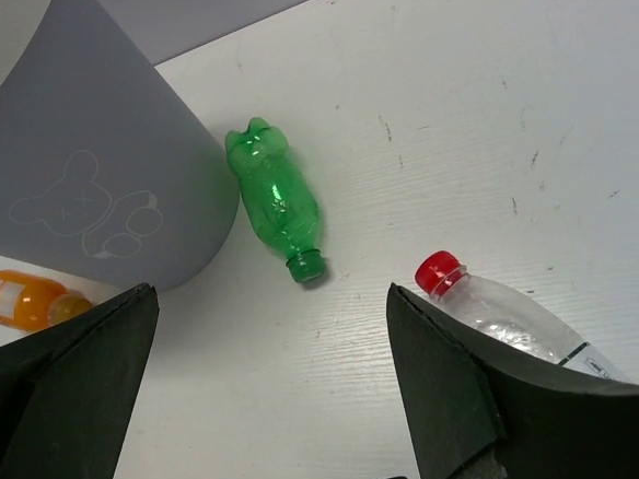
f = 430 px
Operator: Is the orange bottle located at [15, 299] at a distance of less than 22 centimeters from the tips of the gripper fingers? Answer yes or no.
Robot: No.
Operator: from the fingertips, is the green bottle located at [278, 198] under 40 centimeters away
Answer yes or no.
Robot: Yes.
